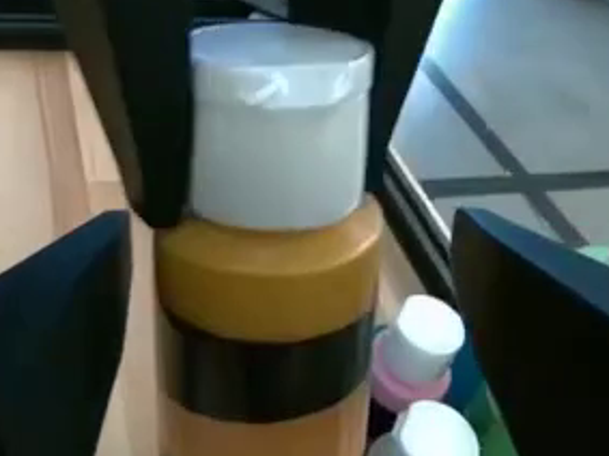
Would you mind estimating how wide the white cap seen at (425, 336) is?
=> Roughly 0.024 meters.
